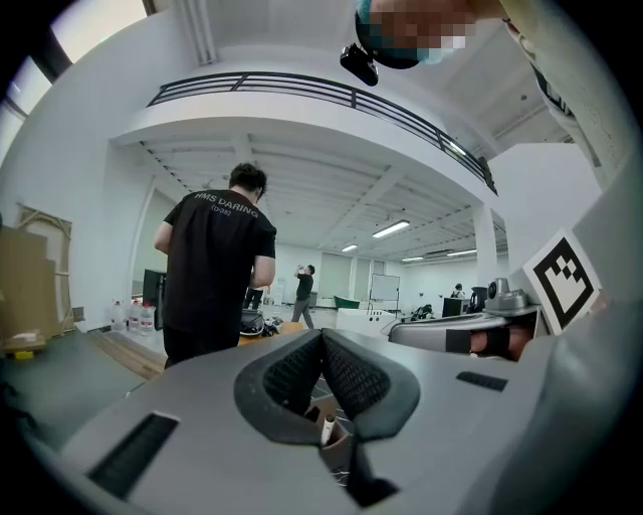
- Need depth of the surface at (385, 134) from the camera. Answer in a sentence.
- I'd estimate 1.32 metres.
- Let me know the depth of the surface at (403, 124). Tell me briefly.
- Maybe 1.71 metres.
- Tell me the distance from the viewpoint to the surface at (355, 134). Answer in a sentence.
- It's 1.23 metres away.
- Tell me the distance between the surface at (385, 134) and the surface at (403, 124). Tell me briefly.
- Somewhere around 0.95 metres.
